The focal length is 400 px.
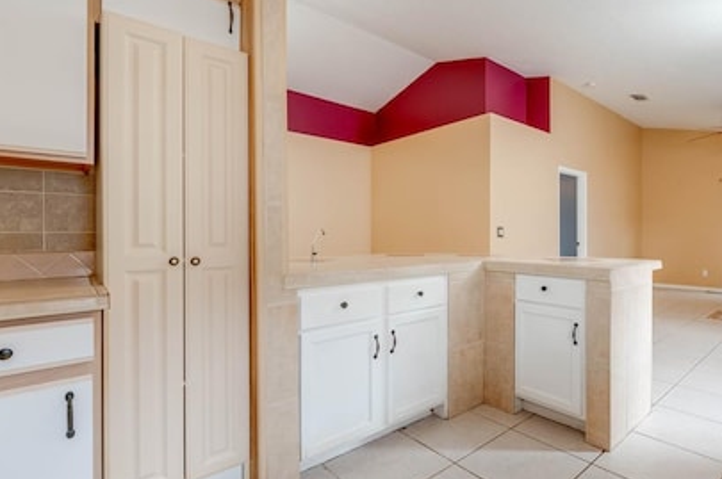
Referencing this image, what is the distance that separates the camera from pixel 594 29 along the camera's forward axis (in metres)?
3.05

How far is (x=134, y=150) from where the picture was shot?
5.56 ft

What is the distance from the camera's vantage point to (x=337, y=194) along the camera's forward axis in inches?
192

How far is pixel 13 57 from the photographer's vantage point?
1.61 metres

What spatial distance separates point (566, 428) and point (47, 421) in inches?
92.3

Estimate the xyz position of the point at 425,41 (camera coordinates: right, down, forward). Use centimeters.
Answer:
(66, -187, 373)

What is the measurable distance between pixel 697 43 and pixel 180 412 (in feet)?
14.9

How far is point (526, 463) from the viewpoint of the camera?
1900 mm

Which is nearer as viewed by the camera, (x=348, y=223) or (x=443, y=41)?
(x=443, y=41)

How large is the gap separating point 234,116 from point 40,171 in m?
0.80

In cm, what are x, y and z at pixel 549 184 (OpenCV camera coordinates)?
(226, -65, 434)

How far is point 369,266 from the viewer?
2.38 metres

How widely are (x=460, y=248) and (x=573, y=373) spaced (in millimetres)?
1996

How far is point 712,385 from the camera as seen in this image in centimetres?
254

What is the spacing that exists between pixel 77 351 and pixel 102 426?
275 mm

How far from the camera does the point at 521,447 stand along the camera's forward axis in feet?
6.71

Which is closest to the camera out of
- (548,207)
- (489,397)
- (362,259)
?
(489,397)

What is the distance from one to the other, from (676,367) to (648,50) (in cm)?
290

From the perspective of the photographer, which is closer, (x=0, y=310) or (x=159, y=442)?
(x=0, y=310)

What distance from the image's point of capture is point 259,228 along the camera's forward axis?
1.81 metres

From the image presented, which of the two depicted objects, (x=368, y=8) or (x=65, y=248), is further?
(x=368, y=8)

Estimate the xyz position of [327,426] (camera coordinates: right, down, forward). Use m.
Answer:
(-0.12, 0.91, 2.03)

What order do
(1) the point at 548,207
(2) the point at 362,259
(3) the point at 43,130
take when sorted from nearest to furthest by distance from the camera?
1. (3) the point at 43,130
2. (2) the point at 362,259
3. (1) the point at 548,207
